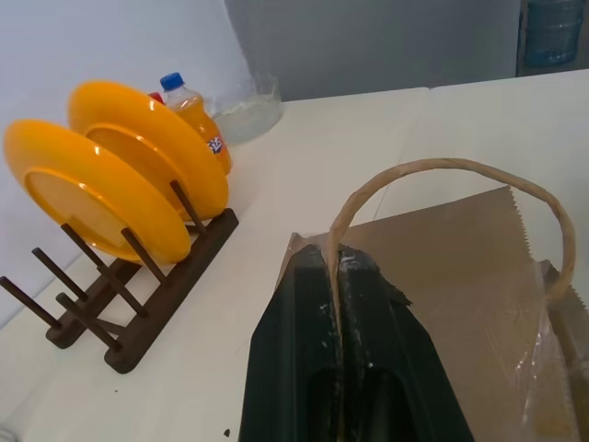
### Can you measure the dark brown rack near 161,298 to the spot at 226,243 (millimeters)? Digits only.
97

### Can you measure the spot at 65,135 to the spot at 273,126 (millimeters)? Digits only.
423

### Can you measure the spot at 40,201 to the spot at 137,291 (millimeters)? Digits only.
131

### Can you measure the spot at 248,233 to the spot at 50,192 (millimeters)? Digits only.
197

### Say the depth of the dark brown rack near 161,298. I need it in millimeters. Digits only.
352

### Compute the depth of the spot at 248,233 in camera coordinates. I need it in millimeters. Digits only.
420

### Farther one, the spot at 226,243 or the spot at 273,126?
spot at 273,126

